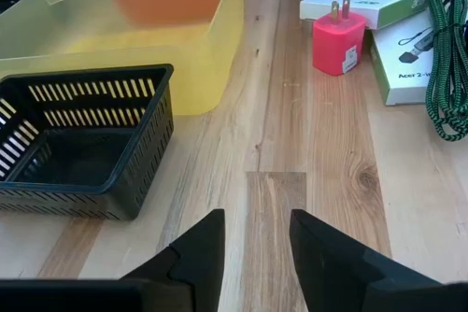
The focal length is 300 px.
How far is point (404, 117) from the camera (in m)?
0.216
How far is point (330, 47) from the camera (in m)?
0.238
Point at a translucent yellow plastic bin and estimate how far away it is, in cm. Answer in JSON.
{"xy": [73, 34], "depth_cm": 39.6}
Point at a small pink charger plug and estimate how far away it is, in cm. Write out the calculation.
Location: (338, 28)
Edges: (313, 37), (362, 37)
Apparent span = 362 - 313 = 49 px
Actual span ~ 4.0 cm
Depth = focal length * actual span / apparent span = 300 * 4.0 / 49 = 24.5 cm
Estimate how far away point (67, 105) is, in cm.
24.9
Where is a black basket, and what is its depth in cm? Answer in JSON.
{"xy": [52, 149], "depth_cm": 25.7}
